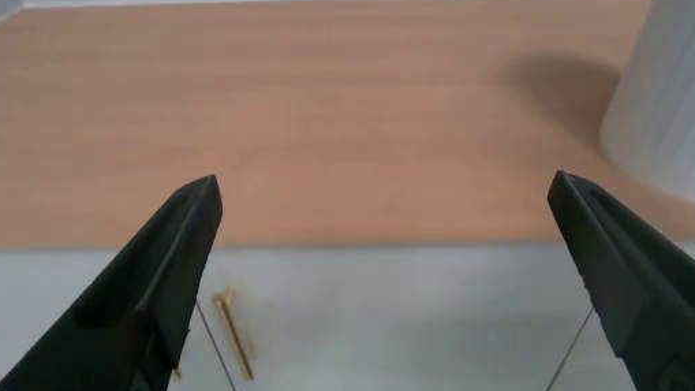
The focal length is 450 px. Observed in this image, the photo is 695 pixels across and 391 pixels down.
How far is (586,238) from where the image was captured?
10.6 centimetres

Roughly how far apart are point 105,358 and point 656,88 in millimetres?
412

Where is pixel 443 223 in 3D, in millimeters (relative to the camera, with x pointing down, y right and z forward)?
(22, 75, 342)

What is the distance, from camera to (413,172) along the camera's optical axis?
394mm

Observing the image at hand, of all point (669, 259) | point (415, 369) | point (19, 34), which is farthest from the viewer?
point (19, 34)

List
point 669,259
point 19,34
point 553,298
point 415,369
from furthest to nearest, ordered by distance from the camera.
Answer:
point 19,34 → point 415,369 → point 553,298 → point 669,259

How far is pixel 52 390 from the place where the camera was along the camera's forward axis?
65mm

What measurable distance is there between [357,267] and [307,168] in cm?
9.9

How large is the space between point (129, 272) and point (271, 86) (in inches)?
18.59

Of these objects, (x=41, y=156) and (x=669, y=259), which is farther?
(x=41, y=156)

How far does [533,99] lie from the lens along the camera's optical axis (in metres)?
0.498

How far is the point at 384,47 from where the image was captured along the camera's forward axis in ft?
2.053

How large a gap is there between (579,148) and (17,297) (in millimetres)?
543

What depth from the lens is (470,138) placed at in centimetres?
43.4

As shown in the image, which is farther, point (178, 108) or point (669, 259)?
point (178, 108)

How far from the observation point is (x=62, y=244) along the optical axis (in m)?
0.338

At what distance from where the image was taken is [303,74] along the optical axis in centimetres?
56.0

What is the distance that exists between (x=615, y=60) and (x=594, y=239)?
59.5 cm

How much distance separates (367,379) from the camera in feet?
1.770

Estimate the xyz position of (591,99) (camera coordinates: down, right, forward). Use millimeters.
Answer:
(-109, 278, 495)

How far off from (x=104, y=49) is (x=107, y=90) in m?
0.150

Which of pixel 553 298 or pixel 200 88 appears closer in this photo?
pixel 553 298

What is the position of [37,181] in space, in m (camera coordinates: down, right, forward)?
(-0.013, -0.278, 0.398)
